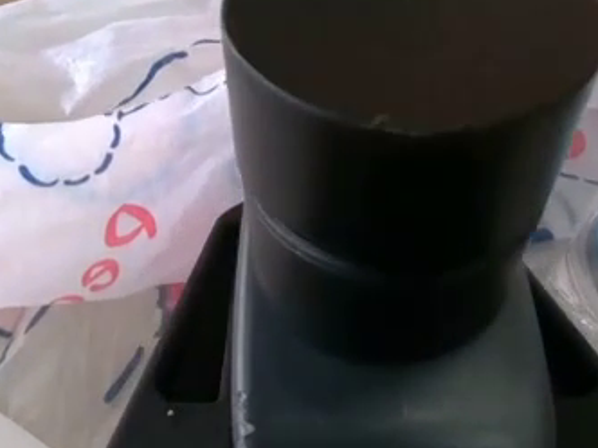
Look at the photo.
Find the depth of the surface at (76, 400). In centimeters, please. 16.7 cm
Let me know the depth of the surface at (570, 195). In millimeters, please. 191 mm
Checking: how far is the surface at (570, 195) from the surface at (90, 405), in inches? 6.4 in
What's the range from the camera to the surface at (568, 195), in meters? 0.191 m
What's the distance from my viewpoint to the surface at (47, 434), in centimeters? 16.3 cm
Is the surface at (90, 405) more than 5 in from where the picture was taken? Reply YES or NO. YES
